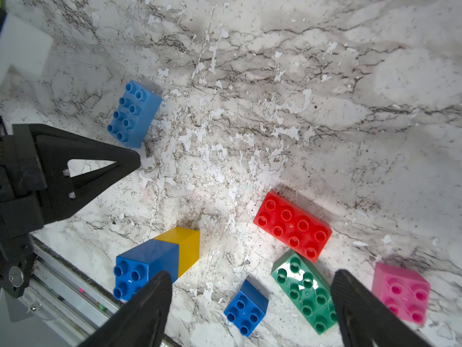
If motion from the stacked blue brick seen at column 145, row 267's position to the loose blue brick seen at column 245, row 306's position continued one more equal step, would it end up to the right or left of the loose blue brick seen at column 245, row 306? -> right
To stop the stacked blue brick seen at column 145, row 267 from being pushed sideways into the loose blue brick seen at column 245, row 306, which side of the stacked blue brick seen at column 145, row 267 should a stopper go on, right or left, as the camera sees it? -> right
